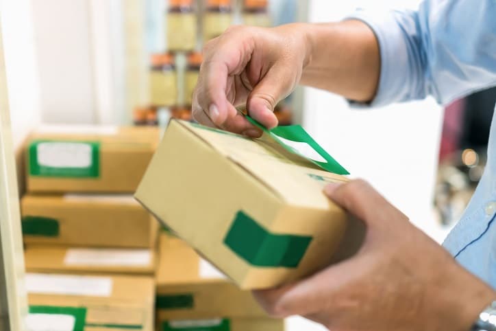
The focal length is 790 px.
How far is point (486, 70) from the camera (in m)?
0.850
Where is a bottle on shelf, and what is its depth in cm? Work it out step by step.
Pixel: (163, 80)
Edges: (162, 53), (164, 106)
Size in the image = √((164 - 162)² + (106 - 53)²) = 53 px
Actual size ≈ 10.3 cm
Distance = focal length × actual size / size in the image = 790 × 10.3 / 53 = 153.5 cm
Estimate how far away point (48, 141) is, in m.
1.185
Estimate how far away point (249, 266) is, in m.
0.596
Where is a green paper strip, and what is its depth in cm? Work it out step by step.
Pixel: (302, 137)
Edges: (246, 117), (349, 173)
Size in the image = √((349 - 246)² + (173 - 117)²) = 117 px
Actual size ≈ 10.7 cm
Distance = focal length × actual size / size in the image = 790 × 10.7 / 117 = 72.2 cm
